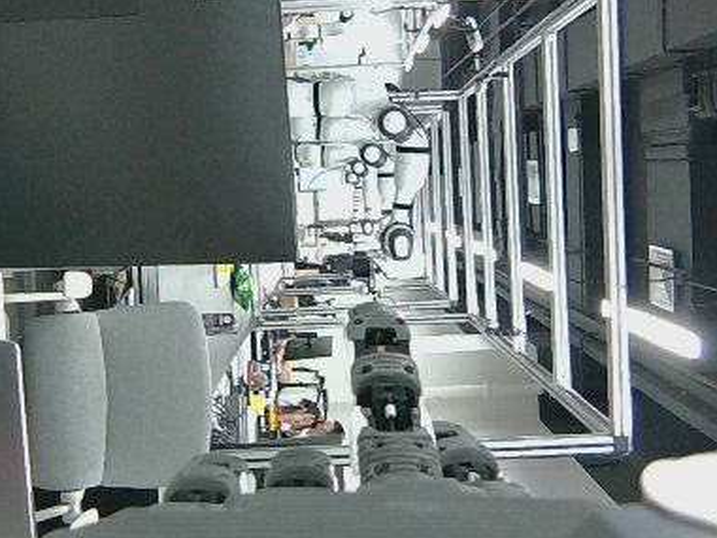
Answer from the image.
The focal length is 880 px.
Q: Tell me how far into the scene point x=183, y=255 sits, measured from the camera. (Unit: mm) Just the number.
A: 714
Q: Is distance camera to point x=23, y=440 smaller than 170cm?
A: yes
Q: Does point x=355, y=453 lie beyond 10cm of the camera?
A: yes
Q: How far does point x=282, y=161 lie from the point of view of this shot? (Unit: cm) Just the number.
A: 67.9
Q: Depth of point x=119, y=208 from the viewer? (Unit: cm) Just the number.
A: 69.3
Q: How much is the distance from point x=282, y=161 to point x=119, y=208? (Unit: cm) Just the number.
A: 13.8
